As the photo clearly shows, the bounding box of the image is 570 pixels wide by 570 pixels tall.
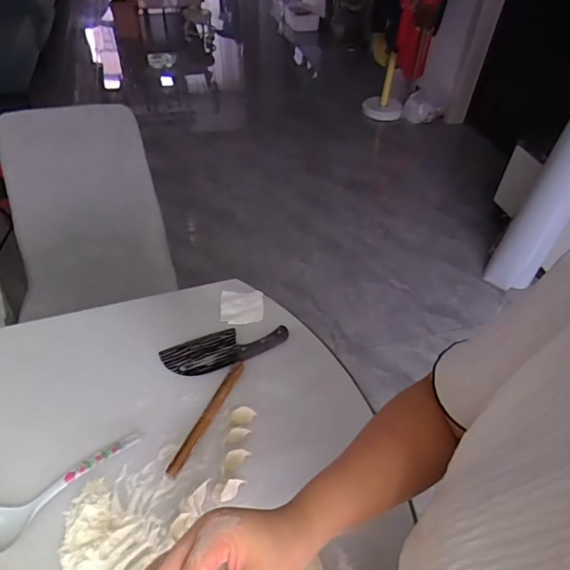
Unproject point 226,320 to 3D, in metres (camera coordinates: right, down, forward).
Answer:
(-0.125, 0.075, 0.967)

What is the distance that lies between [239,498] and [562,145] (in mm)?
2004

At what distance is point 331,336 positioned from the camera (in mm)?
2004

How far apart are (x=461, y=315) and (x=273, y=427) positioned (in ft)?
5.30

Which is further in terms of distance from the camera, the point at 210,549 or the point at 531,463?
the point at 210,549

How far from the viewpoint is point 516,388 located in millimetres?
301

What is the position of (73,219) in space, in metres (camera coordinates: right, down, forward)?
(-0.677, -0.209, 1.448)

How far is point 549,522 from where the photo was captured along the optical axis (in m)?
0.24

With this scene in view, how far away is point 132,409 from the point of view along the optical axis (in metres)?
0.82

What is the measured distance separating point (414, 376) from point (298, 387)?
1.14m

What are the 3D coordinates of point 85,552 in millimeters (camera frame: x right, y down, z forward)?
(-279, 374, 634)

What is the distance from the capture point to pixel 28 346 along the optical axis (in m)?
0.92

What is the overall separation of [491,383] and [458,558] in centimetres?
12.7

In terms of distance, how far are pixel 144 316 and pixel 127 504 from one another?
392mm

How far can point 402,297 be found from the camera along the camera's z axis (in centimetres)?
215.8

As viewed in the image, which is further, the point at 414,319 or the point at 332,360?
the point at 414,319

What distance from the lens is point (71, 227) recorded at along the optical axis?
1462 mm

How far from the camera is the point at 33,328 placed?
3.080ft

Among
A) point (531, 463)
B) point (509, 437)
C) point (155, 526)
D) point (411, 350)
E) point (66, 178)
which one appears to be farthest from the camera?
point (411, 350)

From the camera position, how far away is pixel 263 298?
101.6 centimetres

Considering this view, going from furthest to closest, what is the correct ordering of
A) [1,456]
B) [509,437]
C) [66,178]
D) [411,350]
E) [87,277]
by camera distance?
[411,350]
[87,277]
[66,178]
[1,456]
[509,437]

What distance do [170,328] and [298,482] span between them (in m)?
0.41

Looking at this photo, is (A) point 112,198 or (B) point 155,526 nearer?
(B) point 155,526
